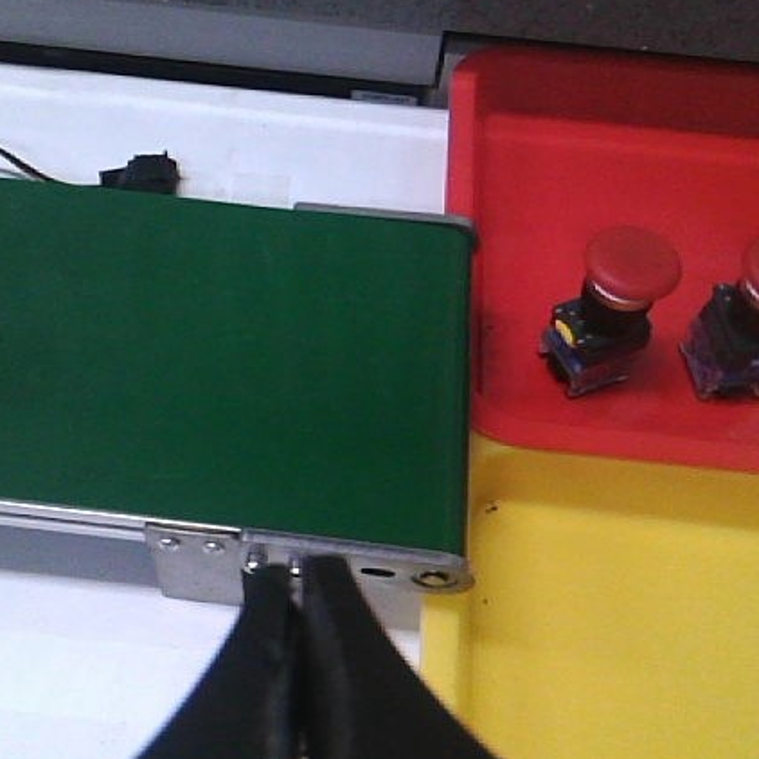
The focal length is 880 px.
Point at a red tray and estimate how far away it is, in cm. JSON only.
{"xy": [576, 144], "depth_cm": 49.9}
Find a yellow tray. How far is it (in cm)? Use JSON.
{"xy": [655, 648], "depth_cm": 34.8}
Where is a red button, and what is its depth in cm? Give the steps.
Location: (632, 265)
Edges: (587, 267), (680, 267)
Size in pixels = 680 - 587 = 93 px
Physical size ≈ 3.5 cm
Distance from the camera = focal length * physical size / size in pixels = 880 * 3.5 / 93 = 33.1 cm
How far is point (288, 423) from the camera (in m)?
0.323
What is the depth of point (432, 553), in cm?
29.6
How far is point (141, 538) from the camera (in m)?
0.315
